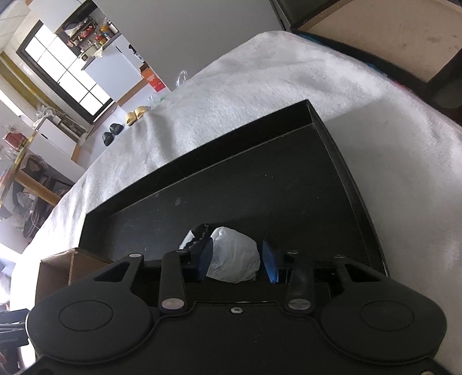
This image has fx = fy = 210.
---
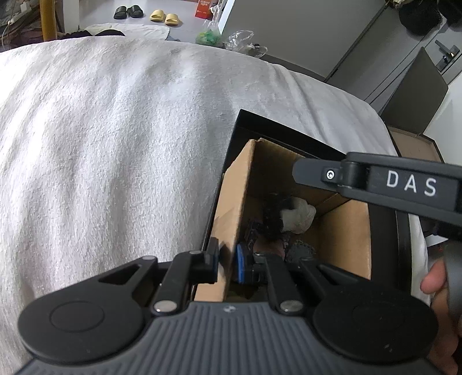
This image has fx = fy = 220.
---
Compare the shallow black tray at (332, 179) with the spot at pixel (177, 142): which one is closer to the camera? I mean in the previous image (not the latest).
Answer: I'd say the shallow black tray at (332, 179).
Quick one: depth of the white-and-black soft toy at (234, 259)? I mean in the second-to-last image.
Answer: The depth is 149 mm.
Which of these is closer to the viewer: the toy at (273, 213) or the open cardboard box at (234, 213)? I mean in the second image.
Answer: Pretty sure it's the open cardboard box.
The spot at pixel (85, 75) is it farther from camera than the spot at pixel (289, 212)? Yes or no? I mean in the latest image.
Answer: Yes
